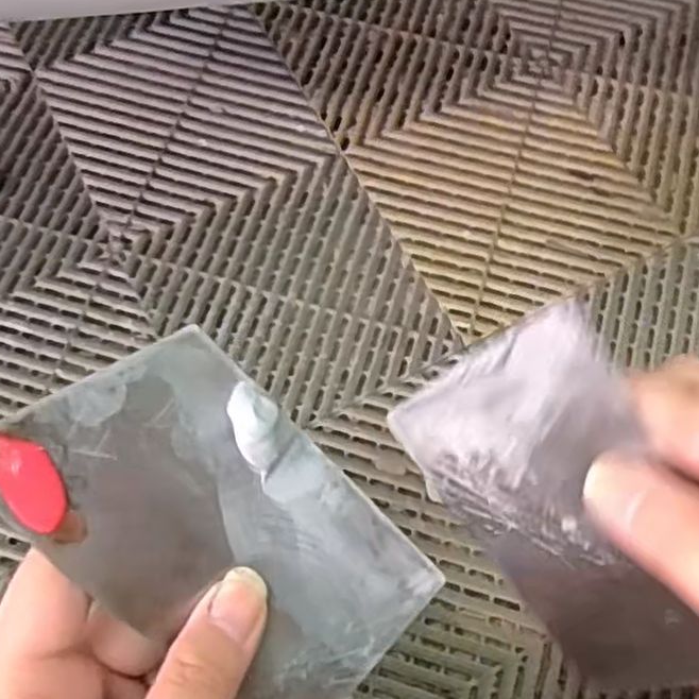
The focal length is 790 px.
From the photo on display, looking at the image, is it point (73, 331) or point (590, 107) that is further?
point (590, 107)

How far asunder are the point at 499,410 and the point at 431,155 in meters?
0.471

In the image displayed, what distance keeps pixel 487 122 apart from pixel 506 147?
29 millimetres

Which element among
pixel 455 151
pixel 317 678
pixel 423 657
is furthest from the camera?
pixel 455 151

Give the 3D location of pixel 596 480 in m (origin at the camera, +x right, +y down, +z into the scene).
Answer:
(0.070, 0.037, 0.227)

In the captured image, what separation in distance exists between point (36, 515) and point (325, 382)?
38.5cm

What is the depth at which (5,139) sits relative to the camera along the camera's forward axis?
2.153 ft

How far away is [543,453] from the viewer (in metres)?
0.239

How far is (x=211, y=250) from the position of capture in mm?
629

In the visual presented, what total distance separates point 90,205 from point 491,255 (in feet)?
1.063

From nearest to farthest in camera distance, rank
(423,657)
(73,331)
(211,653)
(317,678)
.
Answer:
(211,653) < (317,678) < (423,657) < (73,331)

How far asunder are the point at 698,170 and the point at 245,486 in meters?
0.569

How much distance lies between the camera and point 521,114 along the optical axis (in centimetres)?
68.6

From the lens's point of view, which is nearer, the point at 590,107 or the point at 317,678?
the point at 317,678

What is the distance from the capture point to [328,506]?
242 millimetres

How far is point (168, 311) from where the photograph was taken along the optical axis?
23.76 inches

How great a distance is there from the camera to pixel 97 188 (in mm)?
643

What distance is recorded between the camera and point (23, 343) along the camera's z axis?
59.6cm

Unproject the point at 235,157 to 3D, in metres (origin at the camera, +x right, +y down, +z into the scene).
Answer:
(-0.096, -0.160, 0.665)

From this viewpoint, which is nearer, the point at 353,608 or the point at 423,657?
the point at 353,608

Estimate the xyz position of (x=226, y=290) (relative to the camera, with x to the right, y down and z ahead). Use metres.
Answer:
(-0.095, -0.046, 0.616)

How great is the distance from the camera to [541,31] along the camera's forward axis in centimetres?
71.9

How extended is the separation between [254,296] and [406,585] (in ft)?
1.297
